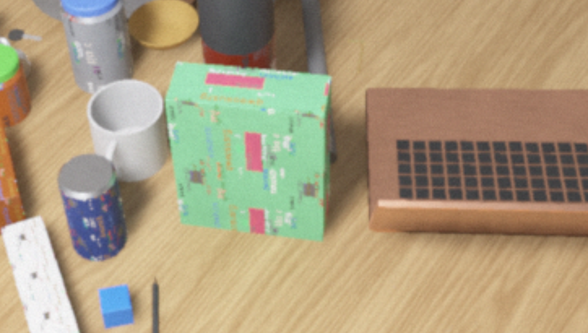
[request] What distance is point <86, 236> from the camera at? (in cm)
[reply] Roughly 128 cm
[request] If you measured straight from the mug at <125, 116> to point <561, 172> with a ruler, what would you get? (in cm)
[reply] Roughly 53 cm
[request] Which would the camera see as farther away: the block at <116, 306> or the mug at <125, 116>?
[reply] The mug
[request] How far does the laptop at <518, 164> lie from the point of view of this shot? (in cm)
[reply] Roughly 140 cm
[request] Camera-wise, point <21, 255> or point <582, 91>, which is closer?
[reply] Point <21, 255>
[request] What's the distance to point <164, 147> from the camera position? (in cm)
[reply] Roughly 140 cm
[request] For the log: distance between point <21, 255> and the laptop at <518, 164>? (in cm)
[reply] Roughly 59 cm
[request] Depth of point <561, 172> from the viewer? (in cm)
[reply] Roughly 139 cm
